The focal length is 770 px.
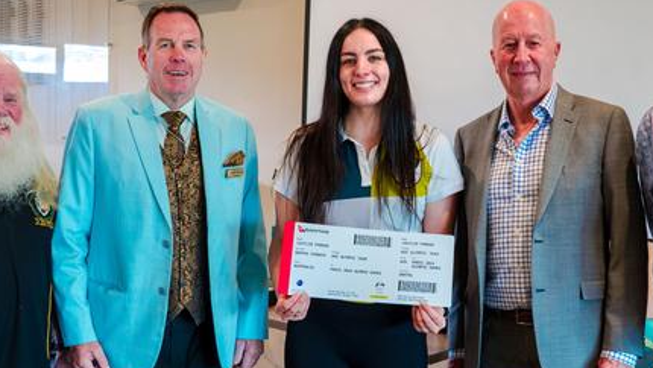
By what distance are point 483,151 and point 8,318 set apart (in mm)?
1234

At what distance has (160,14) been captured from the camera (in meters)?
2.13

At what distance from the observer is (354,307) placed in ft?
6.33

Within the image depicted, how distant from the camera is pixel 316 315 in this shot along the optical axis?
1.95 metres

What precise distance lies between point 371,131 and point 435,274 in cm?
42

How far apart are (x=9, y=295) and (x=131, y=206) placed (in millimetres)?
357

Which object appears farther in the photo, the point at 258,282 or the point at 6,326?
the point at 258,282

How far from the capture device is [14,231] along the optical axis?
1845 mm

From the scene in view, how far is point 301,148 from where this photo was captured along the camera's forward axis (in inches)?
81.2

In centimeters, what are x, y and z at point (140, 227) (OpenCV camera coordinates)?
(-47, 11, 198)

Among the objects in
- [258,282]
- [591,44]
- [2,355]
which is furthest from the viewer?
[591,44]

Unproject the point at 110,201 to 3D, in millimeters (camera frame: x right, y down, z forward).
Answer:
(-555, 45, 2004)

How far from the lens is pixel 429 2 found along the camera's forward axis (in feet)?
11.5

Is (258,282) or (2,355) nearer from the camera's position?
(2,355)

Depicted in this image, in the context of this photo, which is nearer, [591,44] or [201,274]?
[201,274]

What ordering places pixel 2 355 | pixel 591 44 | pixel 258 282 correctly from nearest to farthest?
pixel 2 355, pixel 258 282, pixel 591 44

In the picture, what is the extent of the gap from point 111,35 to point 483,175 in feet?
13.0

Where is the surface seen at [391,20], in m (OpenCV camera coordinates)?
(0.31, -0.77, 3.63)

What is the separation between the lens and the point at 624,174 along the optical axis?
185 centimetres

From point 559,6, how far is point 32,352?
2.33 meters

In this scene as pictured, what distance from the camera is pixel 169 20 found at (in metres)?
2.11

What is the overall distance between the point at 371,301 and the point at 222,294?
16.1 inches

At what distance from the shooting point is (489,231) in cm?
197
